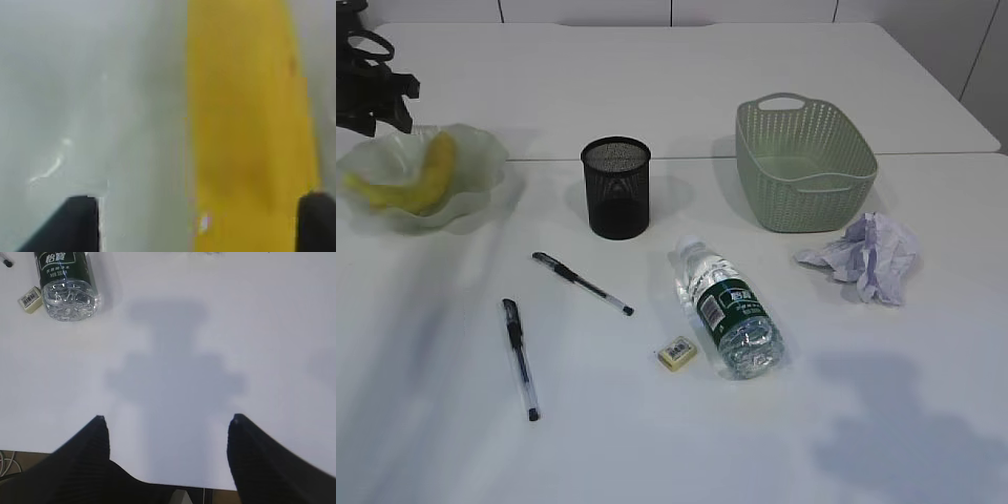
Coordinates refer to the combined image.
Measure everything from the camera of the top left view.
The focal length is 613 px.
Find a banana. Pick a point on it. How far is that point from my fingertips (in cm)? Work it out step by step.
Where the fingertips would meet: at (199, 238), depth ≈ 12.0 cm
Banana: at (249, 174), depth ≈ 18.6 cm
Forward = object depth - fingertip depth = 18.6 - 12.0 = 6.6 cm
Right of the fingertips ≈ 1.6 cm
Down from the fingertips ≈ -0.2 cm
Straight-line distance = √(forward² + right² + down²) = √(6.6² + 1.6² + (-0.2)²) = 6.8 cm
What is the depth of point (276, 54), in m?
0.194
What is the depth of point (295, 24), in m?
0.235
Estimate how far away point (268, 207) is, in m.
0.184
